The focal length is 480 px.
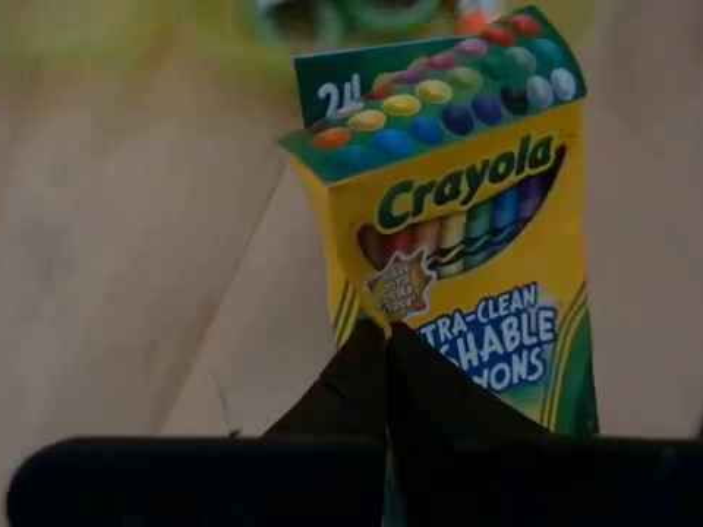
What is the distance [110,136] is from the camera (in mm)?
178

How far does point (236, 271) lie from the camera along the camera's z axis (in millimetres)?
181

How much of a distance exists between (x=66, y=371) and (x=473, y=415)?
16.8cm

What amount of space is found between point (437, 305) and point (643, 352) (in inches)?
5.13

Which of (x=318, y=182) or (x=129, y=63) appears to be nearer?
(x=318, y=182)

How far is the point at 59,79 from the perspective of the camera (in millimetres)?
178

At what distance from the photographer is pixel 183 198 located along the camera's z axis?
0.590ft

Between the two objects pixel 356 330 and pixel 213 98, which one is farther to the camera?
pixel 213 98

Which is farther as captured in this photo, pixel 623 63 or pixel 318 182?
pixel 623 63

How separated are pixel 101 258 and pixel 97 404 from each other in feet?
0.182

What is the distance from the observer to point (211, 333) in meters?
0.180

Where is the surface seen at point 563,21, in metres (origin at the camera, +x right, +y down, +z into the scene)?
(0.086, -0.099, 0.195)

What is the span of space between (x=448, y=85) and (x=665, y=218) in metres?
0.139

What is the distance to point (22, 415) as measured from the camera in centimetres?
17.3

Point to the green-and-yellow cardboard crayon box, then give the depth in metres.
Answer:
(463,220), 0.112 metres

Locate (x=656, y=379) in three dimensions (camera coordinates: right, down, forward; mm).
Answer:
(124, 47, 194)

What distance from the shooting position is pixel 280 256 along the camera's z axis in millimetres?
182

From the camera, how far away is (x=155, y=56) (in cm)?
18.1
